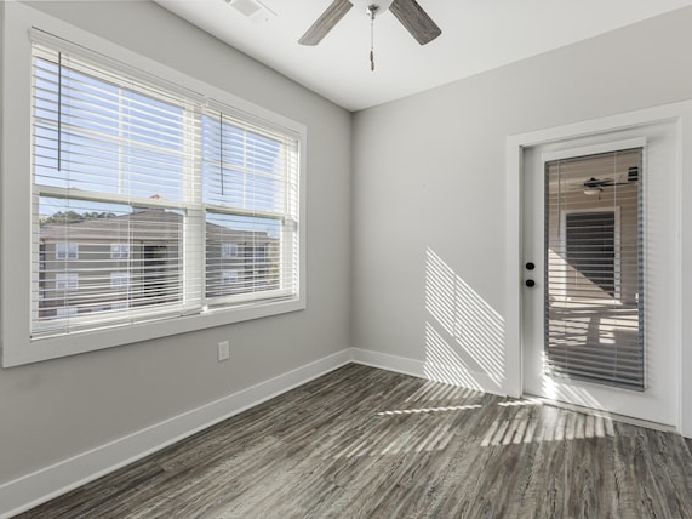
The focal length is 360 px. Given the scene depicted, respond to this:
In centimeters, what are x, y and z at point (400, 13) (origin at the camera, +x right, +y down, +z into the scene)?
(29, -130, 190)

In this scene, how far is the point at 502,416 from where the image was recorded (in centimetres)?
264

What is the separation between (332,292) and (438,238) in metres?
1.19

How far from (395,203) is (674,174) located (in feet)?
6.80

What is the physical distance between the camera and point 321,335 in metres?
3.54

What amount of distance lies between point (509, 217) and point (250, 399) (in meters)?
2.53

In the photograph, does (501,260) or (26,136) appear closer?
(26,136)

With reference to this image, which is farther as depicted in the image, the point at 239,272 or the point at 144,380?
the point at 239,272

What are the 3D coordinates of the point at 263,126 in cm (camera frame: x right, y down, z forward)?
(-67, -108, 290)

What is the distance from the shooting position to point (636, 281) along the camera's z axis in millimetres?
2524

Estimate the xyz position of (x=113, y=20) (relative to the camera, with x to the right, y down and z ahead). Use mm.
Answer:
(-1300, -1336, 1981)

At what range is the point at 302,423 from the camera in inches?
99.1

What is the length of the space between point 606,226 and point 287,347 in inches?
105

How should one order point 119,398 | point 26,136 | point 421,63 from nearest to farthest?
1. point 26,136
2. point 119,398
3. point 421,63

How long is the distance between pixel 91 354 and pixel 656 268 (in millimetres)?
3542

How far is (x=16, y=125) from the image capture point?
5.35ft

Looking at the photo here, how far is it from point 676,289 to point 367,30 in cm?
268

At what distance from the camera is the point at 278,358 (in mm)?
3050

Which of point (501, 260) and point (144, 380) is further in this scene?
point (501, 260)

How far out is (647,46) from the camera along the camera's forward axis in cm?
241

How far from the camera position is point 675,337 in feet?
7.83

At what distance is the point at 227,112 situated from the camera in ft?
8.53

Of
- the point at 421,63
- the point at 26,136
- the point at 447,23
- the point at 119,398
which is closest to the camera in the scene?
the point at 26,136
